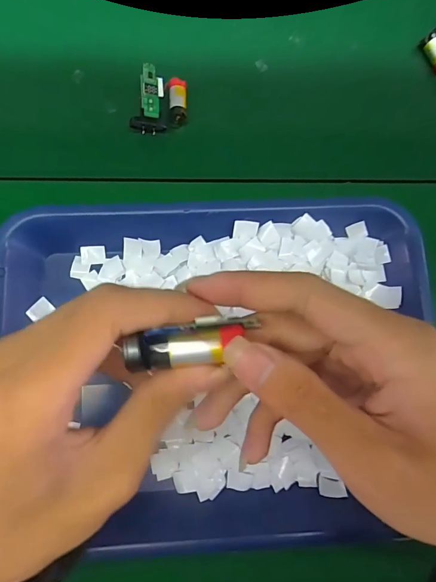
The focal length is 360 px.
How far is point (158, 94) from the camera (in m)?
0.305
